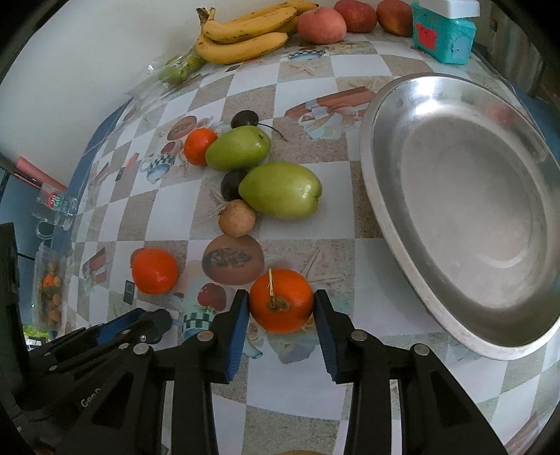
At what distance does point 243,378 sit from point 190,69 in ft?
1.556

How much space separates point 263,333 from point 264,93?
23.8 centimetres

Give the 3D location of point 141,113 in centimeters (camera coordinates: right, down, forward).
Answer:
(-27.7, -25.5, 31.0)

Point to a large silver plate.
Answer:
[465,209]

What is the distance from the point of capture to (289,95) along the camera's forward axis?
0.617ft

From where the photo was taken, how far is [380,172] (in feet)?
0.378

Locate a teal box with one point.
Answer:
(442, 36)

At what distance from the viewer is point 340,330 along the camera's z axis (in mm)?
81

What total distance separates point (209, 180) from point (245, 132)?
6.1 cm

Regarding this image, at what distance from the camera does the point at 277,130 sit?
175mm

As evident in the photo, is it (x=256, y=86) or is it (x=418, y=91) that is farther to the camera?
(x=256, y=86)

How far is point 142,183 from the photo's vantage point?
0.746 feet

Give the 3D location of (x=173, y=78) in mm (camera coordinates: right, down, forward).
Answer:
(-199, -305, 281)

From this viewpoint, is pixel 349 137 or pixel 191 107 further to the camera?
pixel 191 107

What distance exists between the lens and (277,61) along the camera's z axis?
0.219 meters

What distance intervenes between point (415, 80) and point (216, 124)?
0.210m

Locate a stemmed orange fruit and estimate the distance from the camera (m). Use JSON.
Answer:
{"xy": [280, 305], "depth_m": 0.103}

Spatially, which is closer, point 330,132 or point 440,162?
point 440,162

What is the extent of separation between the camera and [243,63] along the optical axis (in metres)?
0.245

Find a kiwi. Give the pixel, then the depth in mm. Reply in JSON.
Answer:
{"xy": [237, 217], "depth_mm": 140}

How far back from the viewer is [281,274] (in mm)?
113
